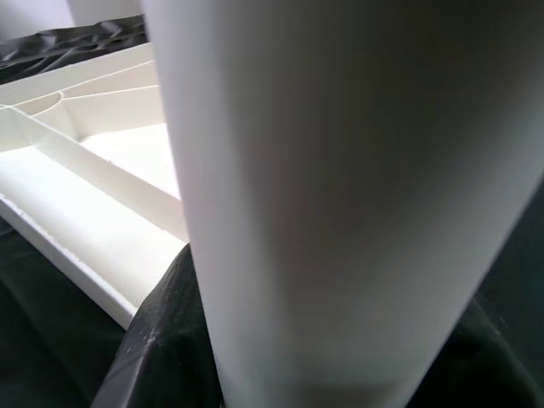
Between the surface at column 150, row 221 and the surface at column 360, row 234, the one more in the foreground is the surface at column 360, row 234.
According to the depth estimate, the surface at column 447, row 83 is 42 mm from the camera.
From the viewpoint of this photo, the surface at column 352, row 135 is 46 mm away.
